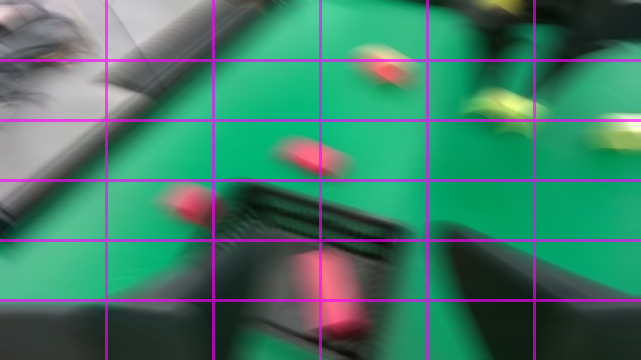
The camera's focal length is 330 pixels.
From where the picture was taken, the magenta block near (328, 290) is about twenty-seven centimetres away.
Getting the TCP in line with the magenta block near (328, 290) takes one centimetre left and twelve centimetres down.
